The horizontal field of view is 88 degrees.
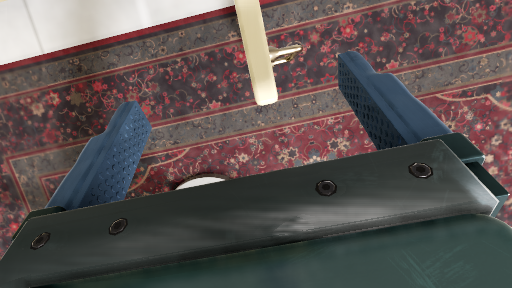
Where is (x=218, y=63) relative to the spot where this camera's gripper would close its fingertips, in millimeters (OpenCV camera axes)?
(-122, -255, 794)

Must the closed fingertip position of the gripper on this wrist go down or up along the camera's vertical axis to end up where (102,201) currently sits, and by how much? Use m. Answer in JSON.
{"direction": "down", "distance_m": 0.051}

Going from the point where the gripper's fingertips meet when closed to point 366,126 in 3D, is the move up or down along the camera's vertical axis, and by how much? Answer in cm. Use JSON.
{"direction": "down", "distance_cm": 2.1}

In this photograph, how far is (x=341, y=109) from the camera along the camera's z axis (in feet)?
3.15

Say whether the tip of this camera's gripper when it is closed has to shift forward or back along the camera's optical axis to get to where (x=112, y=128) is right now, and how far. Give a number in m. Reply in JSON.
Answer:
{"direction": "back", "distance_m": 0.021}

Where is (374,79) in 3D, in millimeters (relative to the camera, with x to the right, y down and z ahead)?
(49, -27, 111)

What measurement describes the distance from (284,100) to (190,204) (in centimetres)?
92.0

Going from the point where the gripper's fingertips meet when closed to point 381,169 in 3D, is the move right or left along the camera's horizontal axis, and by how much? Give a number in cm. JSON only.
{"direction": "right", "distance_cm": 3.9}

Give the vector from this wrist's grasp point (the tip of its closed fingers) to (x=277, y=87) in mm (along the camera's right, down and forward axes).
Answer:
(87, -173, 803)

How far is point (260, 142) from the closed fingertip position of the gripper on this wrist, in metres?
0.85

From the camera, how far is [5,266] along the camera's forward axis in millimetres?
63

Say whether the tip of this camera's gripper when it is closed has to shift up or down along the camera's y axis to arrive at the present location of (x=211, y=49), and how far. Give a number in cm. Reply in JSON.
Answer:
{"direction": "up", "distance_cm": 30.2}

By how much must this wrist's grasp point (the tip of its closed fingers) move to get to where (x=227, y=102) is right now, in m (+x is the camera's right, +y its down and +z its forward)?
(-0.094, -0.122, 0.821)

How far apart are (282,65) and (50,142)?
3.048 ft

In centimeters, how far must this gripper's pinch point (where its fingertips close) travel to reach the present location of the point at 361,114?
6.7

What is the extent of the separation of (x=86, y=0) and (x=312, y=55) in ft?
2.63

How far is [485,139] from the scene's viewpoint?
96.3 centimetres

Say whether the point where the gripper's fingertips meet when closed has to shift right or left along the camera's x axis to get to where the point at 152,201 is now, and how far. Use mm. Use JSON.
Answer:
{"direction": "left", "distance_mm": 17}

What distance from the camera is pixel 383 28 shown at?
2.947 feet

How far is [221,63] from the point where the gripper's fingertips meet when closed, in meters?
0.84
